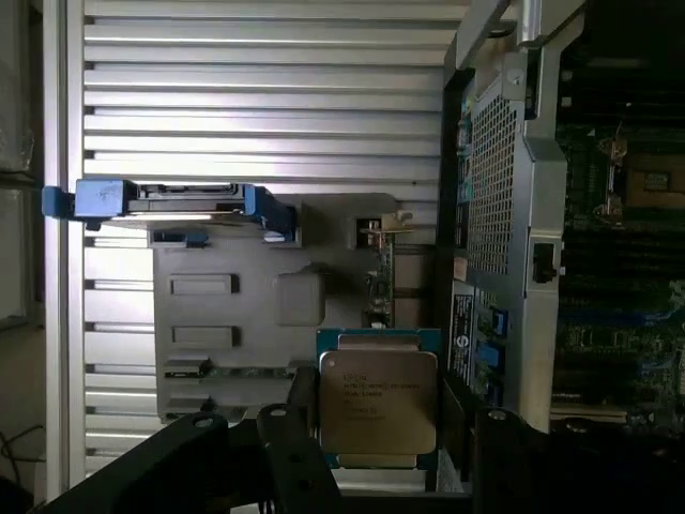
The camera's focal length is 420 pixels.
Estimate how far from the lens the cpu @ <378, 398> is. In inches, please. Roughly 5 inches from the viewpoint.
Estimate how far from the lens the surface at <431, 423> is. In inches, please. Roughly 5 inches from the viewpoint.
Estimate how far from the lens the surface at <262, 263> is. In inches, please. Roughly 15 inches from the viewpoint.
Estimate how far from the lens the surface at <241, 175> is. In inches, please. Roughly 15 inches from the viewpoint.
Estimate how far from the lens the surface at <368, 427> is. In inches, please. Roughly 5 inches from the viewpoint.
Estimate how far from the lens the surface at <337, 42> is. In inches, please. Roughly 15 inches from the viewpoint.
